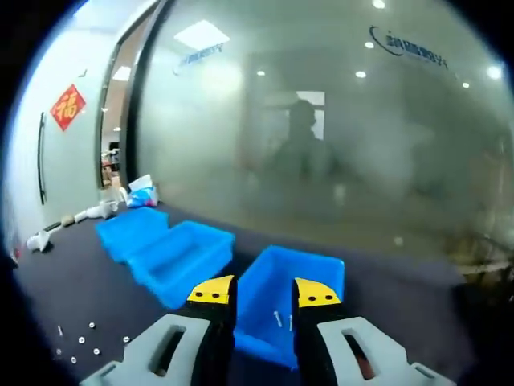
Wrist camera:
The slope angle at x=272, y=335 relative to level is 1°.
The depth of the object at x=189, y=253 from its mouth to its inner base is 5 cm.
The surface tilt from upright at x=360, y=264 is 90°.
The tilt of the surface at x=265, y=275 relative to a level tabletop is 67°.
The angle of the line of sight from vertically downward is 76°.
